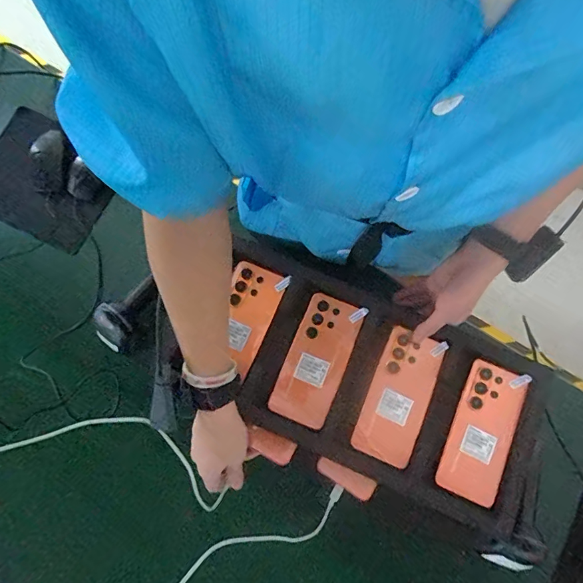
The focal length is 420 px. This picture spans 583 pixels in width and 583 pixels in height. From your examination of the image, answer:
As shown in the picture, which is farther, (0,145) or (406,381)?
(0,145)

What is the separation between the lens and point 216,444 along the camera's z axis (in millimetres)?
492

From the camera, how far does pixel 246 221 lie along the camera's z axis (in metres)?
0.567

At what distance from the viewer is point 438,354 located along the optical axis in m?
0.549

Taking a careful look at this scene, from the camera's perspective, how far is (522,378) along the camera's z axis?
0.537 meters

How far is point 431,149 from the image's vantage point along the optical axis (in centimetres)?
27.4

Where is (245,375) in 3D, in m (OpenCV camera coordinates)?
(-0.059, 0.111, 0.552)

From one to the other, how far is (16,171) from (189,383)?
51.3cm

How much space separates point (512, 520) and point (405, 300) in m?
0.303

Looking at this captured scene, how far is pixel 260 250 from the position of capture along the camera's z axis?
58.8 cm

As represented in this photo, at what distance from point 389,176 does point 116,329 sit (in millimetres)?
459

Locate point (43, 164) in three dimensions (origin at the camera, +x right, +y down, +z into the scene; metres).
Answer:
(-0.405, -0.208, 0.691)

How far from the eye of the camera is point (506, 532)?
1.685 ft

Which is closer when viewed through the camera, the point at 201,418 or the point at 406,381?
the point at 201,418

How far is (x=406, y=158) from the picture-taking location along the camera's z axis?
28.2cm

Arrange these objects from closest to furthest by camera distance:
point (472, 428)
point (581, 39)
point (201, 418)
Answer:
point (581, 39) < point (201, 418) < point (472, 428)

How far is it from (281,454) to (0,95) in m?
0.739

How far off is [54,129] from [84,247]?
203 mm

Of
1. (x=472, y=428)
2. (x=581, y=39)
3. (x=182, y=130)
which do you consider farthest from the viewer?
(x=472, y=428)

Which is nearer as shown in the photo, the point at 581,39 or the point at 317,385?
the point at 581,39

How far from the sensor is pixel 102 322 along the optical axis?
59.9cm

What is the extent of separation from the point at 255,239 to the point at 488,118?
380mm

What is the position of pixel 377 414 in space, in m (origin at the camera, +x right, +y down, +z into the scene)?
(0.112, 0.159, 0.535)
